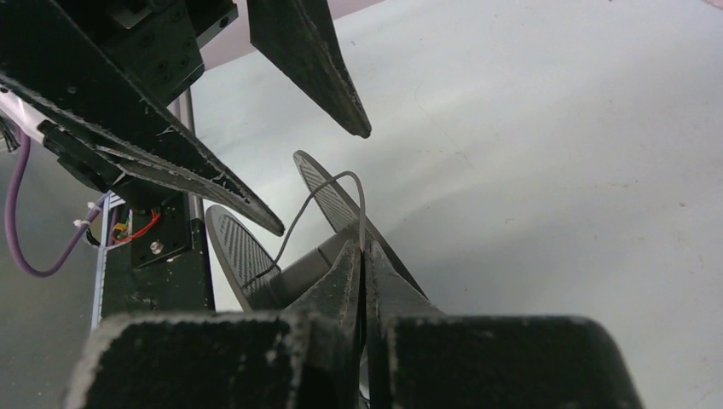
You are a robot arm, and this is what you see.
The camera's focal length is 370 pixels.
Need depth of the surface at 603,57 from the camera.
a) 18.1 inches
b) 8.3 inches
a
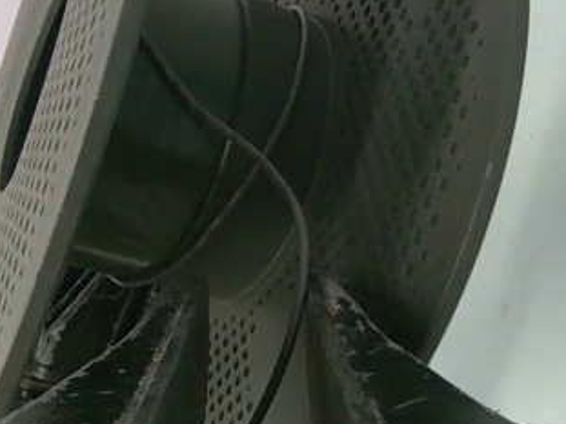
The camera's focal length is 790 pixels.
Need depth of the surface at 19,268 from the camera.
a) 5.4 inches
b) 11.4 inches
c) 2.6 inches
a
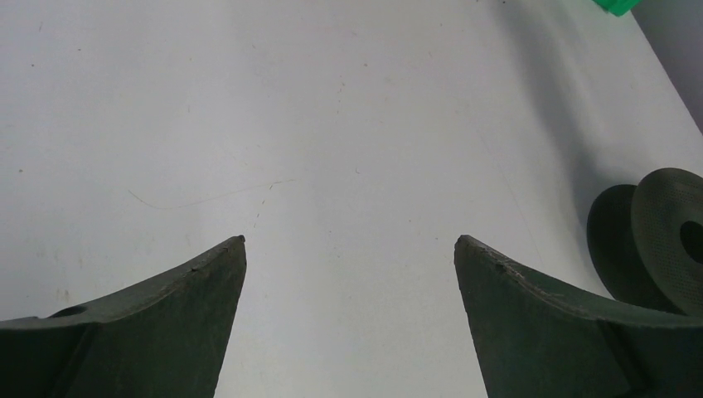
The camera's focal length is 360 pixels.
Need depth of the surface at 253,75 from the camera.
a) 16.8 inches
b) 10.5 inches
a
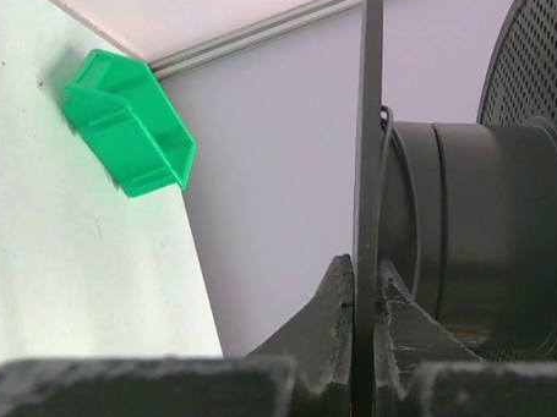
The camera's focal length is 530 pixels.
Need depth of the surface at 249,275 from the camera.
a) 73.2 inches
b) 36.8 inches
b
